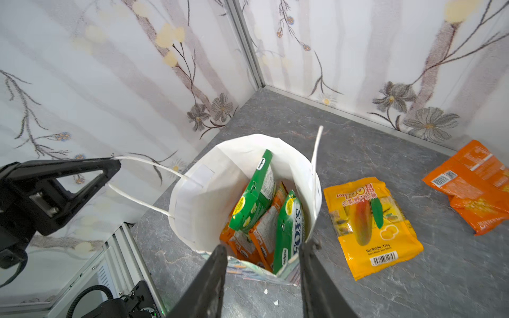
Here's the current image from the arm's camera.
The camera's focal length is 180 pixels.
Prompt: After mirroring the image left-to-right, on which side of the gripper, right or left, would the yellow mango packet at (377, 236) sit?
Response: left

Prompt: If the camera panned right, would the yellow mango packet at (377, 236)'s distance from the centre of the view grow?
Response: no

